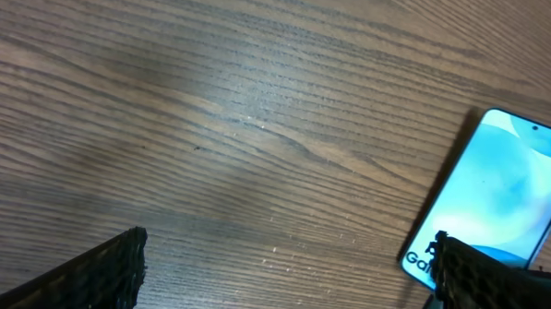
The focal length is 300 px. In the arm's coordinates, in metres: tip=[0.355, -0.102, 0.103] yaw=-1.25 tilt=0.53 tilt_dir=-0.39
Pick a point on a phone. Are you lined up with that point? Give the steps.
Phone: pixel (510, 183)
Going straight down, the gripper lands at: (231, 183)
Gap right in the picture ~ 0.217 m
Gap up in the picture ~ -0.005 m
Picture right, in the arm's axes = (cos(yaw), sin(yaw)) = (cos(-1.25), sin(-1.25)) = (0.315, -0.949)
Picture up, in the arm's axes = (-sin(yaw), cos(yaw)) = (0.949, 0.315)
Move = gap right * picture right + gap up * picture up = 0.217 * (0.315, -0.949) + (-0.005) * (0.949, 0.315) = (0.064, -0.208) m
Goal = tip + move = (0.355, -0.102) + (0.064, -0.208) = (0.419, -0.310) m
Distance to move = sqrt(0.064**2 + (-0.208)**2) = 0.218 m
Lined up (within 0.02 m)? 0.218 >= 0.02, so no
